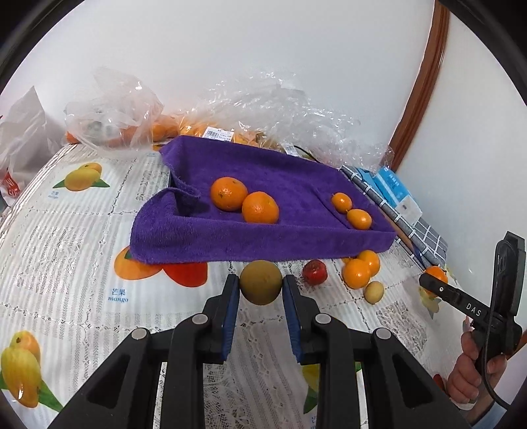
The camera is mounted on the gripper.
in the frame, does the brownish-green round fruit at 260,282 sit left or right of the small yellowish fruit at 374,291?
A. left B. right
A
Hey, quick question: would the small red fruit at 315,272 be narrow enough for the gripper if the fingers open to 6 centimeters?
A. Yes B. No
A
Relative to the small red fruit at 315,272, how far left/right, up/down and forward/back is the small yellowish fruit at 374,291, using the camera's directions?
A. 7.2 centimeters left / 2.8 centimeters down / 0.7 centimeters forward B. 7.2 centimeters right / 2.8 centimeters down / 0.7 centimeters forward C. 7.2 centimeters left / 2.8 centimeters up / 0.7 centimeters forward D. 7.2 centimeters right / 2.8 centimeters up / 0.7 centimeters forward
B
